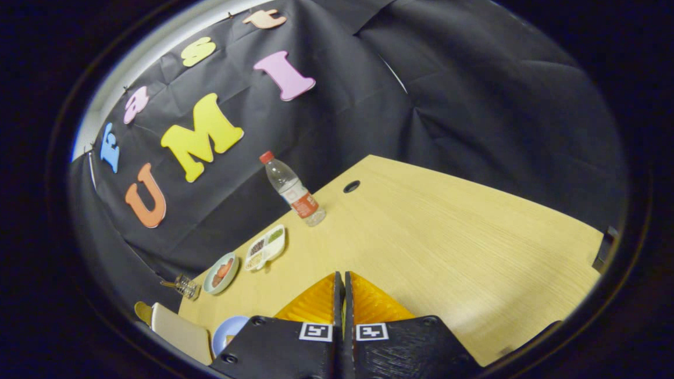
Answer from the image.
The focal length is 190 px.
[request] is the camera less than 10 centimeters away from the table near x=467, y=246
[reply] No.
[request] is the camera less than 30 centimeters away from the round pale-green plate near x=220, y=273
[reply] No.
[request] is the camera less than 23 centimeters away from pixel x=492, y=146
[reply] No.
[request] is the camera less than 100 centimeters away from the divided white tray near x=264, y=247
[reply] Yes.
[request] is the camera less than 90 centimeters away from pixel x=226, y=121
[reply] Yes.
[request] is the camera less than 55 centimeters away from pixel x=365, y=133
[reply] No.
